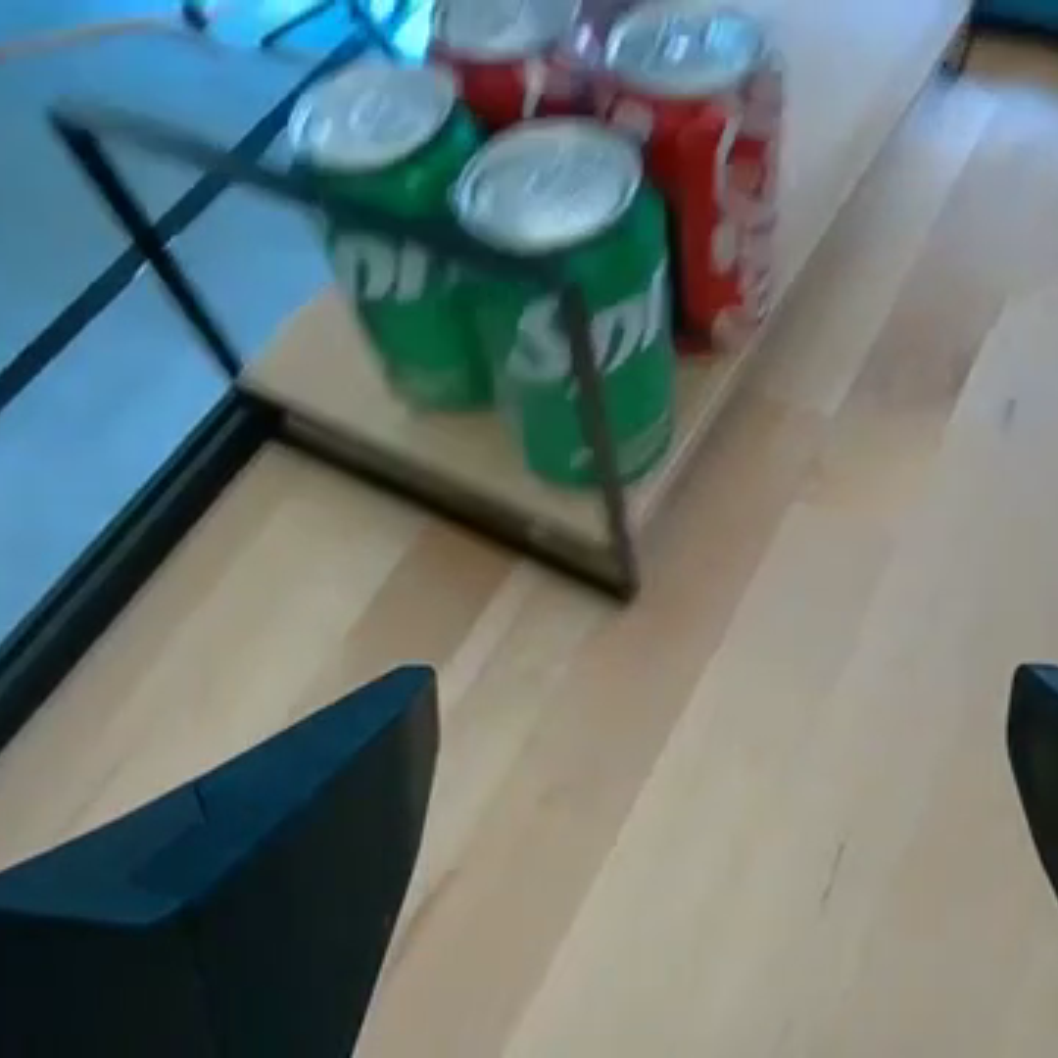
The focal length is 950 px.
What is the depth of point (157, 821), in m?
0.068
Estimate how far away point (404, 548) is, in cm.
41.9
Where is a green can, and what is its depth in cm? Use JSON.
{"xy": [553, 195], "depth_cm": 27.8}
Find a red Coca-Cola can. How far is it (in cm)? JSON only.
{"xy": [495, 42], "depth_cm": 32.2}
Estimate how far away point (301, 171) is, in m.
0.304
